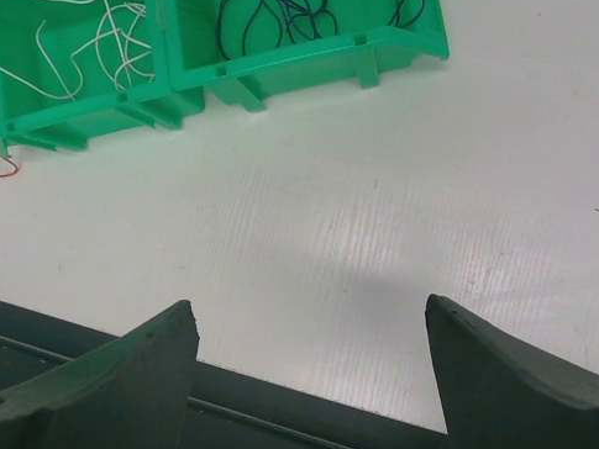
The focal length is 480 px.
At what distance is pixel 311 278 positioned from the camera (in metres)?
0.368

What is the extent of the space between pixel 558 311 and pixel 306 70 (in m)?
0.243

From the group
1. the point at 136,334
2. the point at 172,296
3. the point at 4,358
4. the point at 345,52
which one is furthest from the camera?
the point at 4,358

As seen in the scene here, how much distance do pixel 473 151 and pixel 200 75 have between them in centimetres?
19.6

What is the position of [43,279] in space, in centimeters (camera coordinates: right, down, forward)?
(-22.2, 4.8, 42.1)

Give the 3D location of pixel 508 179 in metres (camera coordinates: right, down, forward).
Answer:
(0.149, -0.032, 0.341)

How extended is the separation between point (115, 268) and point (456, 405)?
0.348 m

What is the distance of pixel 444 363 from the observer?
127mm

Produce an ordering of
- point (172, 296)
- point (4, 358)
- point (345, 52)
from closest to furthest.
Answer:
1. point (345, 52)
2. point (172, 296)
3. point (4, 358)

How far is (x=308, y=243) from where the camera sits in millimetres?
371

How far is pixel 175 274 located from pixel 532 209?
277 millimetres

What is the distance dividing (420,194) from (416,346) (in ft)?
0.367

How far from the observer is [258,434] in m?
0.368

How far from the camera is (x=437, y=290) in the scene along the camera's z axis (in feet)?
1.138

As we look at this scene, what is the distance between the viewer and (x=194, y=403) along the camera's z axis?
38.1 cm

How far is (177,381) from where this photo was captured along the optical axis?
126 mm

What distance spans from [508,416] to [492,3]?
34.6cm

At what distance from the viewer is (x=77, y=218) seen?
0.417 metres

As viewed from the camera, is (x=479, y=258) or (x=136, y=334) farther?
(x=479, y=258)

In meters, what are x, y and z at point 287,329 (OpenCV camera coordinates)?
(-0.009, 0.082, 0.370)

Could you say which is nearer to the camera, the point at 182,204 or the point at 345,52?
the point at 345,52

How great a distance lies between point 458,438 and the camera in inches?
4.54

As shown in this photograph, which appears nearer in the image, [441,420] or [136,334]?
[136,334]
